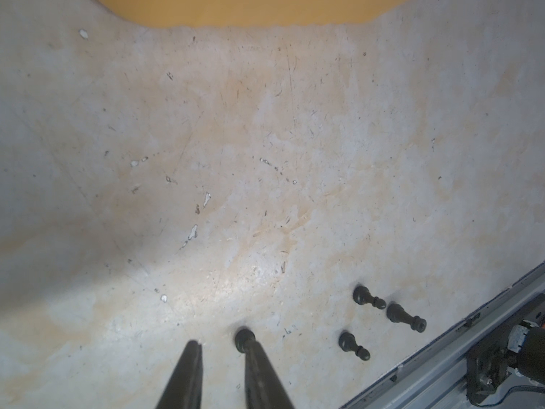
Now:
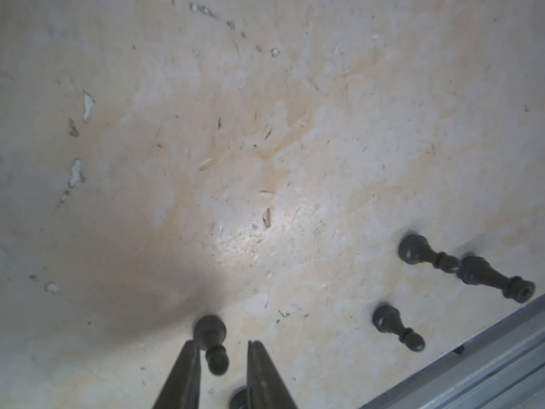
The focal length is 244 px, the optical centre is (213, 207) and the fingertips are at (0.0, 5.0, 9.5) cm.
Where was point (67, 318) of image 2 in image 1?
[167, 319]
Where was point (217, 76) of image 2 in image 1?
[267, 191]
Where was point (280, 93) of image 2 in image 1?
[295, 201]
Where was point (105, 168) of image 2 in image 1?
[207, 230]
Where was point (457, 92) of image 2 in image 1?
[379, 208]
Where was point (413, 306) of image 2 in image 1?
[362, 335]
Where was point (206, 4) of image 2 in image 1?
[266, 159]
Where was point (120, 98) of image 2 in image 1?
[222, 197]
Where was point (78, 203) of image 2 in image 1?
[190, 248]
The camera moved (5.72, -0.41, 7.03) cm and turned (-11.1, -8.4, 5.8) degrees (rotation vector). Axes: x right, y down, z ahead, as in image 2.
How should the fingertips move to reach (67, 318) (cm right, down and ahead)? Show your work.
In image 1: (167, 319)
Lens distortion: small
Corrected for the turn = (167, 319) rotated by (11.1, 8.4, -5.8) degrees = (213, 267)
Parallax in x = 213 - 67 = 146 px
Pixels from centre = 213 - 213 = 0 px
Depth = (focal length · move right - pixels from centre · move ahead) / parallax = (244 · 5.72 - 0 · 7.03) / 146 = (1395.68 - 0) / 146 = 1395.68 / 146 = 9.6 cm
Right of the camera ≈ -5.8 cm
Down from the camera ≈ 4.1 cm
Offset = (right, down, depth) - fingertips = (-5.8, 4.1, 9.6) - (0.0, 5.0, 9.5) = (-5.8, -0.9, 0.1) cm
Between the fingers? no
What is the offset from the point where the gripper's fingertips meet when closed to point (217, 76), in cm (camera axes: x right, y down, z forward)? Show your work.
In image 1: (267, 191)
Lens distortion: small
Corrected for the turn = (267, 191) rotated by (11.1, 8.4, -5.8) degrees = (304, 133)
Parallax in x = 304 - 217 = 87 px
Pixels from centre = 304 - 213 = 91 px
Depth = (focal length · move right - pixels from centre · move ahead) / parallax = (244 · 5.72 - 91 · 7.03) / 87 = (1395.68 - 639.73) / 87 = 755.95 / 87 = 8.7 cm
Right of the camera ≈ 0.1 cm
Down from the camera ≈ -4.4 cm
Offset = (right, down, depth) - fingertips = (0.1, -4.4, 8.7) - (0.0, 5.0, 9.5) = (0.1, -9.4, -0.8) cm
Between the fingers? no
